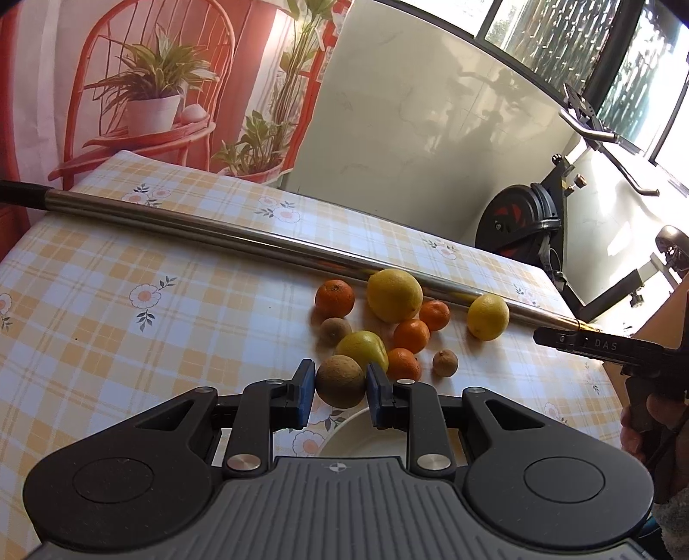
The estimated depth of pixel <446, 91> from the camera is 1.160 m.
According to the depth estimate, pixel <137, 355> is 0.221 m from the camera.
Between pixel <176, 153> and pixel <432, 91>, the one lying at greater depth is pixel <432, 91>.
